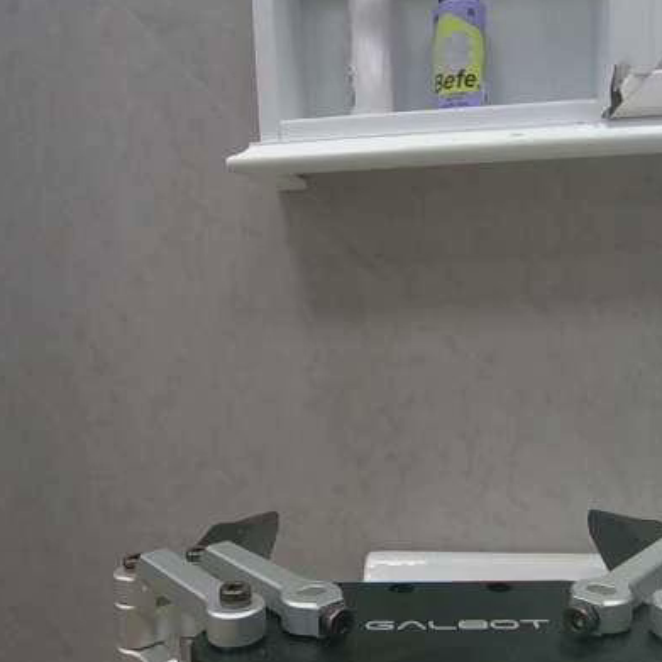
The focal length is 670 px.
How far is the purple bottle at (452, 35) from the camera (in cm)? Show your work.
True size ≈ 4.0 cm
Edges: (435, 35), (485, 35)
Size in pixels = 485 - 435 = 50 px
Distance from the camera = focal length * true size / size in pixels = 670 * 4.0 / 50 = 53.6 cm
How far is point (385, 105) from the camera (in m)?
0.56
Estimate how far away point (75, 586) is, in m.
0.74
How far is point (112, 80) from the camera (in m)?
0.66
